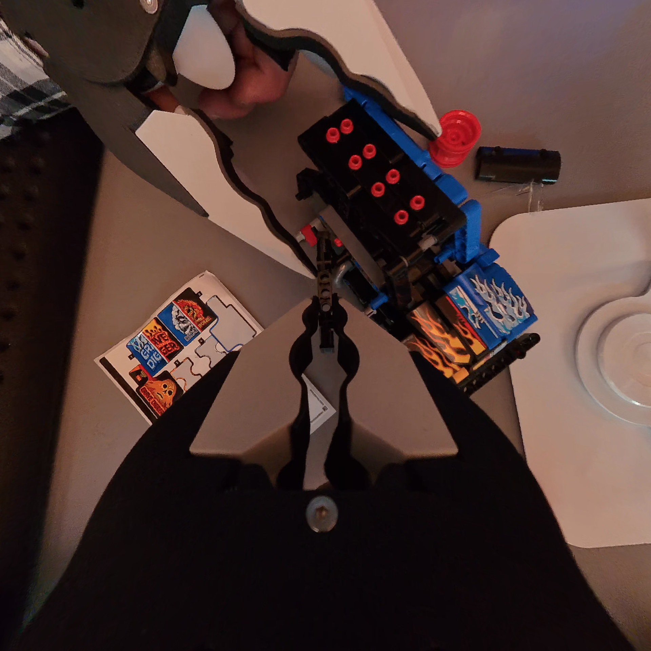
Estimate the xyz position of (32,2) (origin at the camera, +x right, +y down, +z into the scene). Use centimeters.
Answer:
(-9.8, -10.8, 9.2)

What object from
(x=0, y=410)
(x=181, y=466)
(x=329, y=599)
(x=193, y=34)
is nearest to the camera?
(x=329, y=599)

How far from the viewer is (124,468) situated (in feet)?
0.198

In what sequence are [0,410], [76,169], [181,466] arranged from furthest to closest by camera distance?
[76,169] > [0,410] > [181,466]

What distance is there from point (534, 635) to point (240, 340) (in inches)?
7.56

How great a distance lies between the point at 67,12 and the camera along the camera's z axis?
0.093 m

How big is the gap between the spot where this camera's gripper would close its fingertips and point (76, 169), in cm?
22.6

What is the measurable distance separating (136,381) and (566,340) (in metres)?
0.310

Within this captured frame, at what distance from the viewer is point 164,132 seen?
0.377 ft

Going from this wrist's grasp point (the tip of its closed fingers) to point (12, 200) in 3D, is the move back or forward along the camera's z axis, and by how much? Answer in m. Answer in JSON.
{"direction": "forward", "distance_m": 0.047}

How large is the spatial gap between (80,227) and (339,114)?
21.6 centimetres

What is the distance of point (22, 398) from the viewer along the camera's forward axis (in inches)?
7.33

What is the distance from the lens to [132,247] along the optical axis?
8.48 inches

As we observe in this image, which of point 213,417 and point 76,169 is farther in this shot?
point 76,169

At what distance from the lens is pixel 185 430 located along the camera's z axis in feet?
0.222

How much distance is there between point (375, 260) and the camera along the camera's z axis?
5.09 inches

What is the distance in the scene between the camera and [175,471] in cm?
6.0

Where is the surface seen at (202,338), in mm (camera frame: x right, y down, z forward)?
(-92, 10, 205)

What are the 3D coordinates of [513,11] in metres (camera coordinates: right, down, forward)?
(0.155, -0.259, 0.225)

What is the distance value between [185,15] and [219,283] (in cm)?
13.8

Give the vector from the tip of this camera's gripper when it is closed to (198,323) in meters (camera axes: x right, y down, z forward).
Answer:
(-0.096, 0.014, 0.053)

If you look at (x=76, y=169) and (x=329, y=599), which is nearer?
(x=329, y=599)

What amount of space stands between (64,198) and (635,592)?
47.3cm

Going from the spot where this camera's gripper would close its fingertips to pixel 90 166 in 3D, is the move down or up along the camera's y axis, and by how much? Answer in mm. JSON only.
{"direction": "up", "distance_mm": 111}

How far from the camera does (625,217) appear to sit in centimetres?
19.8

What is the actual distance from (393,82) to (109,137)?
0.120 meters

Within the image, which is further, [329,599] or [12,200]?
[12,200]
